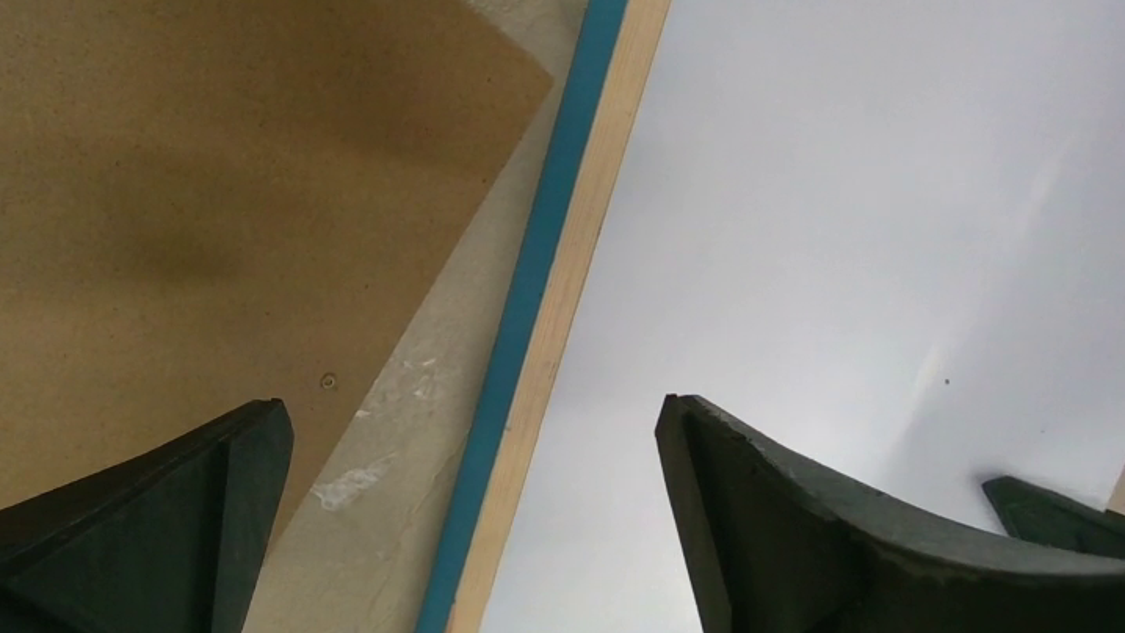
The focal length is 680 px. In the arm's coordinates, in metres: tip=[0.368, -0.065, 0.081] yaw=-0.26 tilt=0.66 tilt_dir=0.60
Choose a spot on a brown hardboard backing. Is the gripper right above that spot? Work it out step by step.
Brown hardboard backing: at (185, 112)
Going straight down, the gripper lands at: (384, 312)
Error right in the picture ≈ -0.047 m
Error up in the picture ≈ 0.061 m
Picture right, in the arm's axes = (cos(yaw), sin(yaw)) = (cos(-0.26), sin(-0.26)) = (0.966, -0.257)
Picture up, in the arm's axes = (-sin(yaw), cos(yaw)) = (0.257, 0.966)
Move = error right × picture right + error up × picture up = -0.047 × (0.966, -0.257) + 0.061 × (0.257, 0.966) = (-0.030, 0.071) m
New position = tip + move = (0.368, -0.065) + (-0.030, 0.071) = (0.338, 0.006) m
Distance to move = √((-0.030)² + 0.071²) = 0.077 m
Lined up (within 0.02 m)? 0.077 ≥ 0.02, so no
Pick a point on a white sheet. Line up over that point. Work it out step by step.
White sheet: at (876, 274)
Going straight down, the gripper lands at: (384, 312)
Error right in the picture ≈ 0.236 m
Error up in the picture ≈ -0.022 m (as if seen from straight overhead; perspective puts the point's pixel above the landing spot)
Picture right, in the arm's axes = (cos(yaw), sin(yaw)) = (cos(-0.26), sin(-0.26)) = (0.966, -0.257)
Picture up, in the arm's axes = (-sin(yaw), cos(yaw)) = (0.257, 0.966)
Move = error right × picture right + error up × picture up = 0.236 × (0.966, -0.257) + (-0.022) × (0.257, 0.966) = (0.222, -0.082) m
New position = tip + move = (0.368, -0.065) + (0.222, -0.082) = (0.590, -0.147) m
Distance to move = √(0.222² + (-0.082)²) = 0.237 m
Lined up to begin with (within 0.02 m)? 0.237 ≥ 0.02, so no
